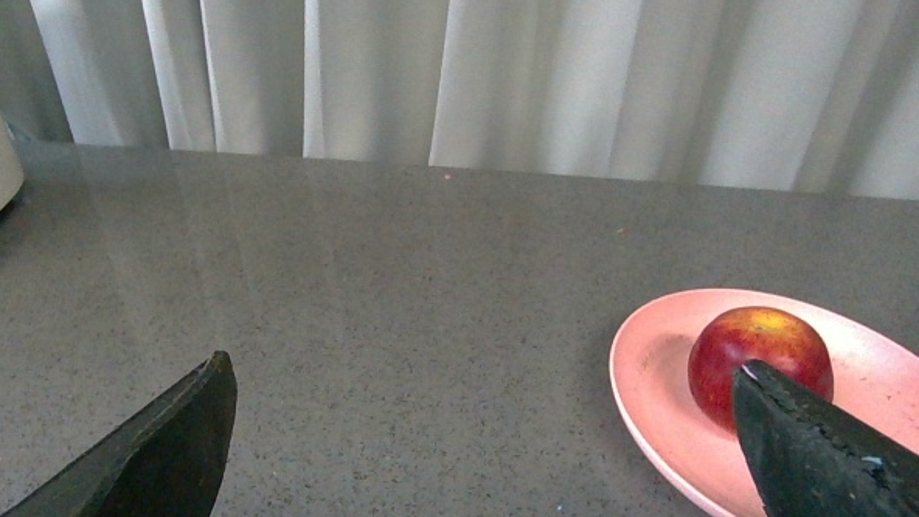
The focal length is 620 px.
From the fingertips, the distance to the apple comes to 332 millimeters.
